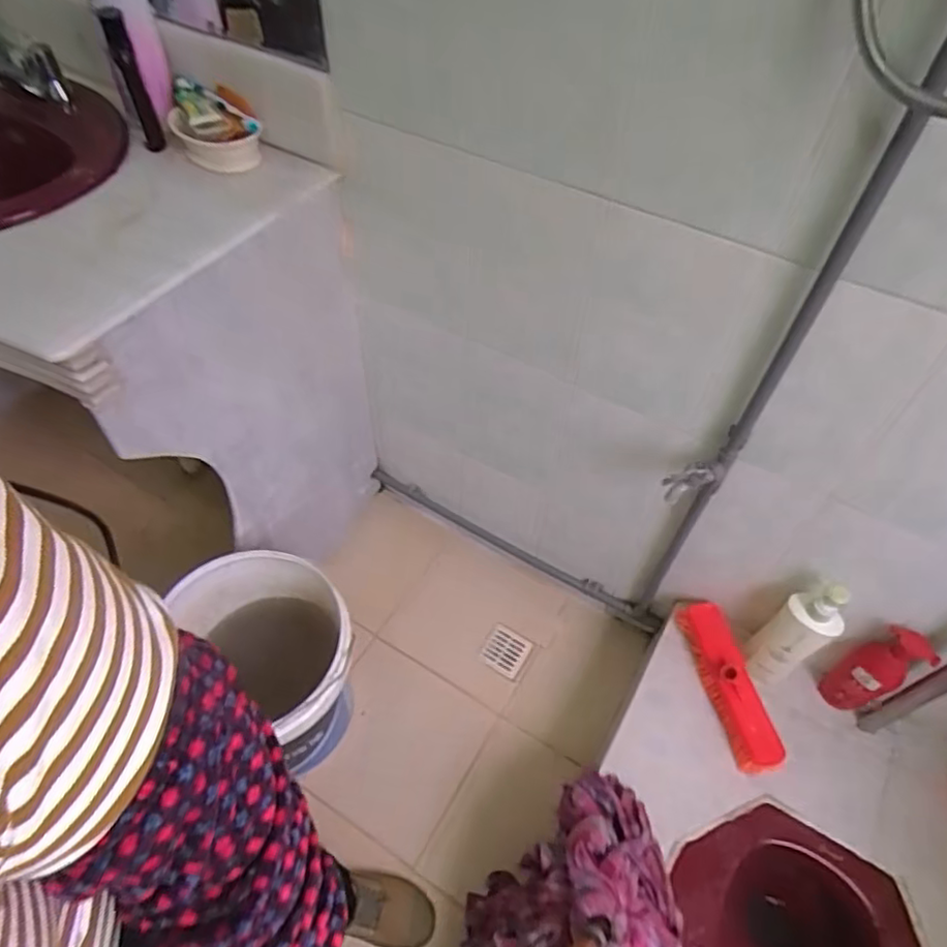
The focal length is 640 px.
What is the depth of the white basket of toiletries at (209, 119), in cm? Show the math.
Edge pixels: (173, 106), (259, 163)
Physical size: about 14.9 cm
Size in the image = sqrt((259 - 173)^2 + (163 - 106)^2) = 103 px
Depth = focal length * physical size / size in the image = 640 * 14.9 / 103 = 92.6 cm
